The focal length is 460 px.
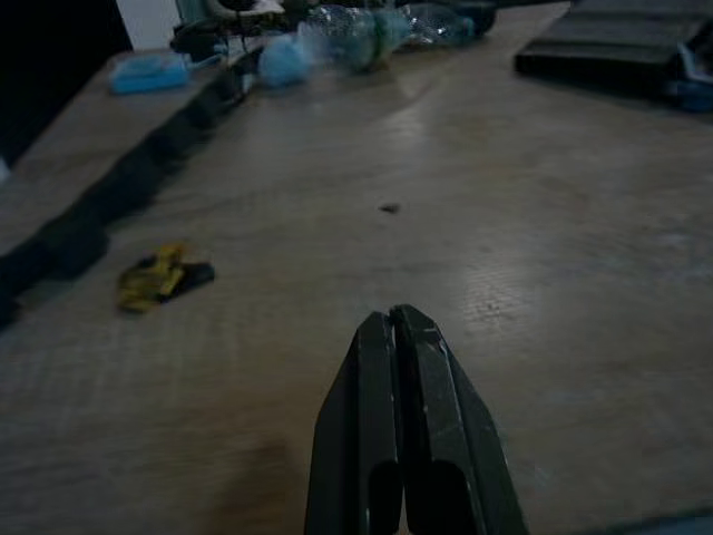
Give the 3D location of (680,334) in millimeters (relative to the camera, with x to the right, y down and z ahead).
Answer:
(126, 27, 179)

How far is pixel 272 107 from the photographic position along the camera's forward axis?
421 mm

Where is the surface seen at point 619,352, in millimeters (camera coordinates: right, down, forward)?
(99, 33, 175)

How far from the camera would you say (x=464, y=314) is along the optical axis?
196 millimetres

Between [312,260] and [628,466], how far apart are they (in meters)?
0.158

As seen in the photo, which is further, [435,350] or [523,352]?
[523,352]

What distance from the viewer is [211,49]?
1.698 feet

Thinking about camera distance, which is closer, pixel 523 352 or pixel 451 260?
pixel 523 352

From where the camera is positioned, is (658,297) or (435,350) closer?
(435,350)

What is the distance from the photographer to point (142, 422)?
16.4 cm

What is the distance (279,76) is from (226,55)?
10.9cm

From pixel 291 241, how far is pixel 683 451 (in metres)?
0.190

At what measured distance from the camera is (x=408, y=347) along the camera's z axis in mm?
86

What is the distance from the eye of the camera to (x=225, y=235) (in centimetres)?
25.8

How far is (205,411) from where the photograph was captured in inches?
6.57

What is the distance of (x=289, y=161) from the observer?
1.086 ft

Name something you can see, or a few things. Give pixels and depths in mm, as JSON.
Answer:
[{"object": "yellow wrapper", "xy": [156, 275], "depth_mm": 228}]

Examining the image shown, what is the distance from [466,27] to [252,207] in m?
0.394
